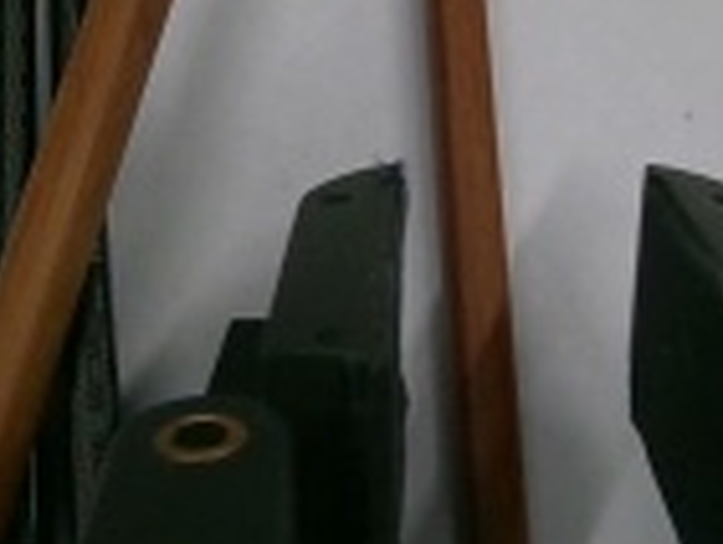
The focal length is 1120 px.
How much farther away does the point at x=407, y=33 sit than the point at x=361, y=346 in mm? Number only.
Answer: 63
how far between the point at x=407, y=33 and the point at x=458, y=7
Use mm. Number only.
Answer: 7
What's the straight distance from the point at x=176, y=187 over to the point at x=361, y=346 in mm? Number only.
Answer: 59
what depth is the point at x=12, y=64 at
Use mm. Number only.
Answer: 125
Range to the point at x=176, y=187 in mm? Number only.
Answer: 128
Less than 59 millimetres from the camera: is that where the point at x=458, y=7 is?
Answer: nope
the depth at the point at x=43, y=59 in mm? Number only.
Answer: 127
Check whether the distance from the camera to the point at x=566, y=397 is below 300 millimetres.
Answer: yep
